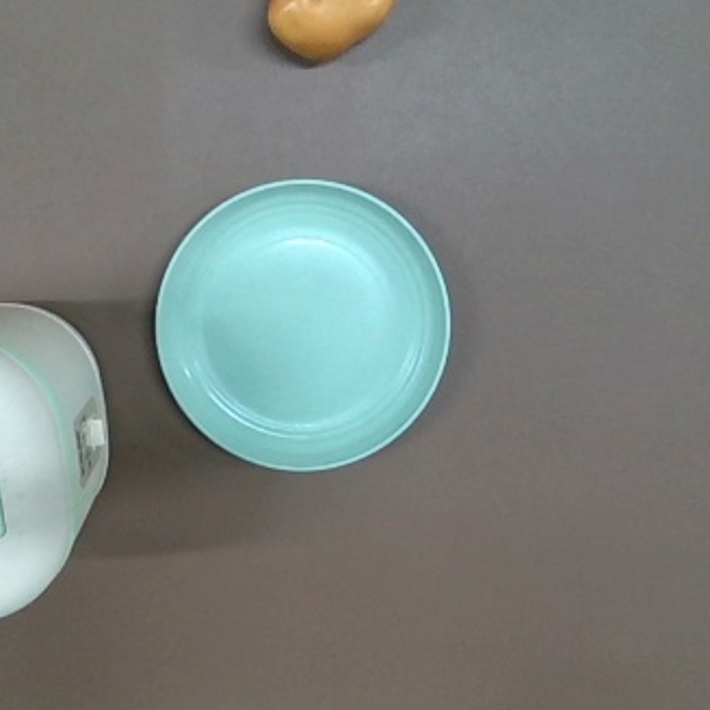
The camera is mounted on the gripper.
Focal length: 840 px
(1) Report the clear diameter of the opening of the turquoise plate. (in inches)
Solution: 7.3
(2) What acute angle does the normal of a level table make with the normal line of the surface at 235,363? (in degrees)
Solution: 1
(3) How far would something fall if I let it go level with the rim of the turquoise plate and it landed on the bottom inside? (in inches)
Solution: 0.6
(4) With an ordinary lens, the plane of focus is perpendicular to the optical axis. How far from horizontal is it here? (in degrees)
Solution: 12
